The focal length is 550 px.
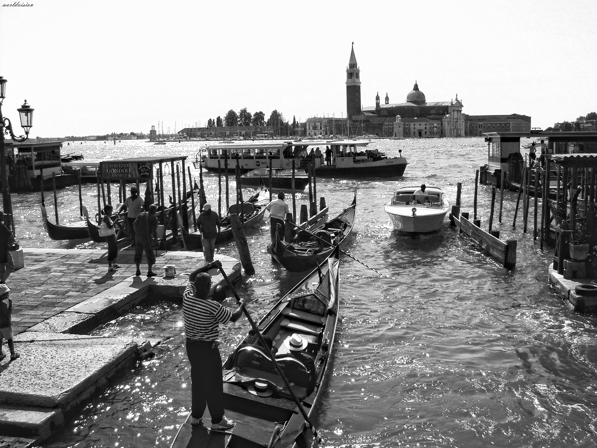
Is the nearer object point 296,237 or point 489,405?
point 489,405

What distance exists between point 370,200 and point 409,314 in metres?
18.3

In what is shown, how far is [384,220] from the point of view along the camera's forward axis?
20.9m

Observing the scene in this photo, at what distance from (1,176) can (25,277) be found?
4.77 meters

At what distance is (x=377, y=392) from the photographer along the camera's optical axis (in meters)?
6.88

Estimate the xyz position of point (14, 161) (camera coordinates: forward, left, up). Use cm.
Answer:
(3388, 1746, 381)

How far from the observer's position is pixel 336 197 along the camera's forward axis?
30703 millimetres

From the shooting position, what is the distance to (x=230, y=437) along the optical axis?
4.76 metres

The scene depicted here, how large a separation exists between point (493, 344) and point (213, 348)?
523 cm

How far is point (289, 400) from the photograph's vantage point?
5457 mm

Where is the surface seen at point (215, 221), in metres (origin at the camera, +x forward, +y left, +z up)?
(11.08, 1.66, 0.05)

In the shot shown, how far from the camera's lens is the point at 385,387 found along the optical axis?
7.03 m

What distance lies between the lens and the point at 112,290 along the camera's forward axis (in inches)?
362

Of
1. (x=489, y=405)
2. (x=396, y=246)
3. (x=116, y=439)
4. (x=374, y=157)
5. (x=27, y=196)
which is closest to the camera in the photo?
(x=116, y=439)

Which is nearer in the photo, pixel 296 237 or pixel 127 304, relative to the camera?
pixel 127 304

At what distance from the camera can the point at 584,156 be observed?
1033 cm

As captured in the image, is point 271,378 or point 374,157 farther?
point 374,157

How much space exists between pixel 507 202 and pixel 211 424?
23885mm

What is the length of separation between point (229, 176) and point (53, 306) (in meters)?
35.5

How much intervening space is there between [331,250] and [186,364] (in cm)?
530

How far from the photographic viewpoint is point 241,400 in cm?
538

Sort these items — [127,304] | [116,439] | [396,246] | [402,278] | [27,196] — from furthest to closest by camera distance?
[27,196] → [396,246] → [402,278] → [127,304] → [116,439]

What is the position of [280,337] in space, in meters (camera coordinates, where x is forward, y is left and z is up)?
(7.15, 0.23, -1.47)
